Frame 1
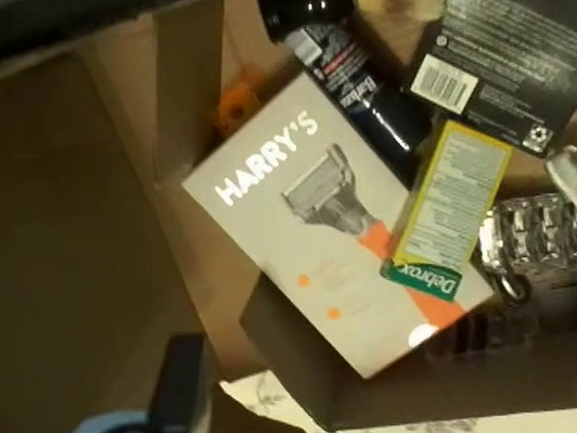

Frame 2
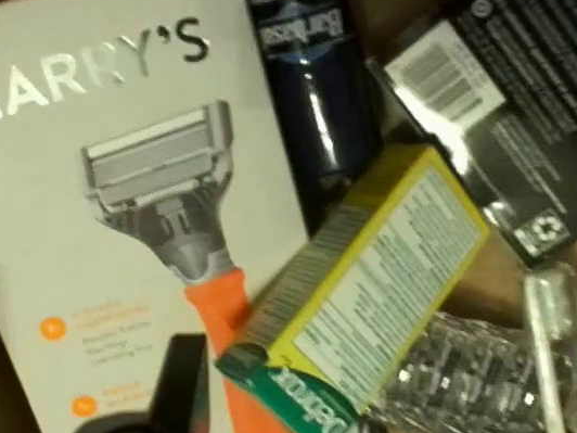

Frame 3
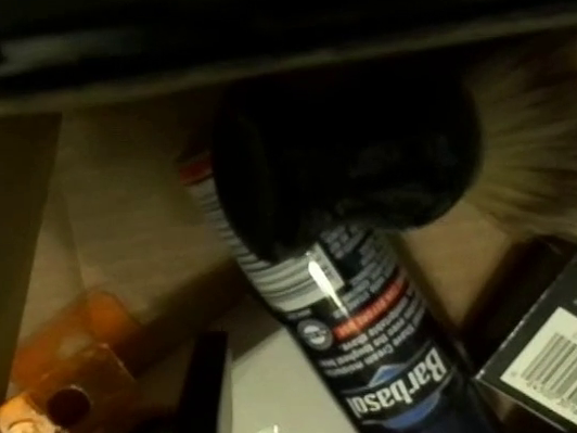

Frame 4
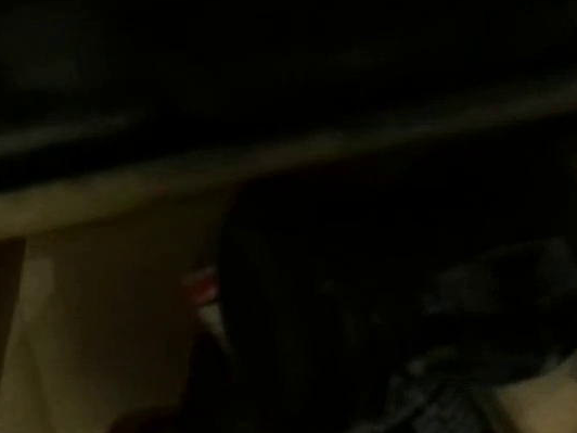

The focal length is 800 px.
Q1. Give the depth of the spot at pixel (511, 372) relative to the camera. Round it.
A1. 11 centimetres

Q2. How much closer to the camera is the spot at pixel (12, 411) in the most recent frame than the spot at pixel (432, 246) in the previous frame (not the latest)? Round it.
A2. 7 centimetres

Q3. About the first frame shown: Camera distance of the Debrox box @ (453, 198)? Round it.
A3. 48 centimetres

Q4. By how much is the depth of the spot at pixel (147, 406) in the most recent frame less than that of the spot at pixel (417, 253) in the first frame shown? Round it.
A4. 32 centimetres

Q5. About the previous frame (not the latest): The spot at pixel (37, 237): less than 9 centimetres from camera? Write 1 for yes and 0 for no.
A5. 0

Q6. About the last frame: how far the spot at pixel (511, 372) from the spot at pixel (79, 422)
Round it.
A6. 9 centimetres

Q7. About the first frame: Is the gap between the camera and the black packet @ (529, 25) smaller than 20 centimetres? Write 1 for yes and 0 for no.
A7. 0

